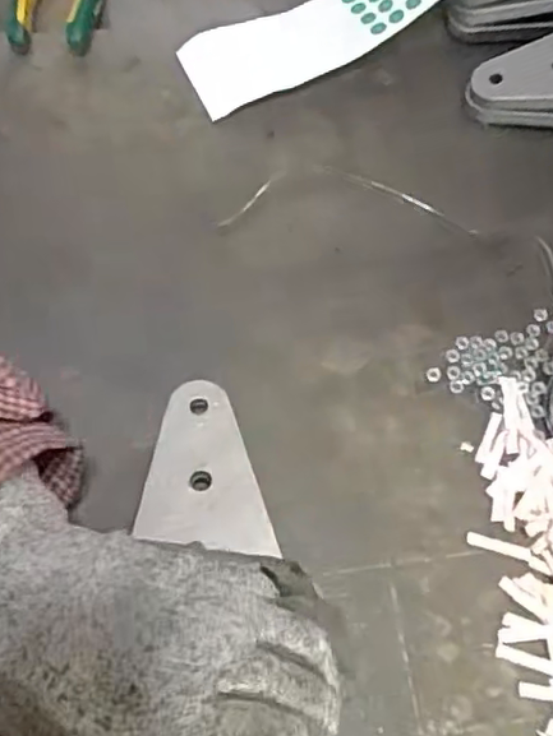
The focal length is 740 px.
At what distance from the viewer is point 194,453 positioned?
33.7 centimetres

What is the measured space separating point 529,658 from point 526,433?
99 mm

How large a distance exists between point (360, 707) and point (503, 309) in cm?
20.1

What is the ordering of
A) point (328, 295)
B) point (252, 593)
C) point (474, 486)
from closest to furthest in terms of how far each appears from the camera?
point (252, 593)
point (474, 486)
point (328, 295)

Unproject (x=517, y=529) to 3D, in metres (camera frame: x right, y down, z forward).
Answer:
(0.111, 0.072, 0.343)

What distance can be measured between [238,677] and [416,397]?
18.0 cm

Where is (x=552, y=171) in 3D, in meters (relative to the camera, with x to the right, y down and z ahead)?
(0.162, -0.116, 0.422)

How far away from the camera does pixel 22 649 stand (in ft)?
0.790

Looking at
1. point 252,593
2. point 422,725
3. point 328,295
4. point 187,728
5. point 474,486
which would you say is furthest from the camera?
point 328,295

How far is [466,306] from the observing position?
384mm

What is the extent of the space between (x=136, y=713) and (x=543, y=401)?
242 mm

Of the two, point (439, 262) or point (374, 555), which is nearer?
point (374, 555)

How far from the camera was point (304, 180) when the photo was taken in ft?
1.368

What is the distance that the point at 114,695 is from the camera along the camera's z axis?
0.736 feet

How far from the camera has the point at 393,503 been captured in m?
0.353

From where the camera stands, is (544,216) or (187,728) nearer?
(187,728)

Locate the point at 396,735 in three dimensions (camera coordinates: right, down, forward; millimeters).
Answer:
(49, 147, 314)

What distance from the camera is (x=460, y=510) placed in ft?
1.144

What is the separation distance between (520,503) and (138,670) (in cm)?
19.6

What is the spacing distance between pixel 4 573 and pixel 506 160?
343 mm

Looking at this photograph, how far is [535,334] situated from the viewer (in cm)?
38.1

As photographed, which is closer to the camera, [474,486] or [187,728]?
[187,728]

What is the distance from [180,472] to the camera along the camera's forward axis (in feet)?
1.087
